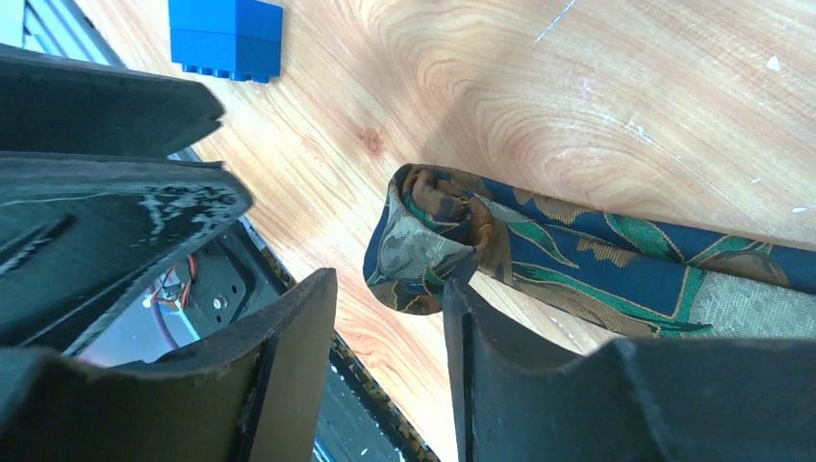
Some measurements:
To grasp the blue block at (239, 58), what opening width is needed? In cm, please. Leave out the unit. 2.4
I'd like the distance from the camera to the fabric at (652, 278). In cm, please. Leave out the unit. 14.8
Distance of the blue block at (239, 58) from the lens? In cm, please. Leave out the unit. 22.4
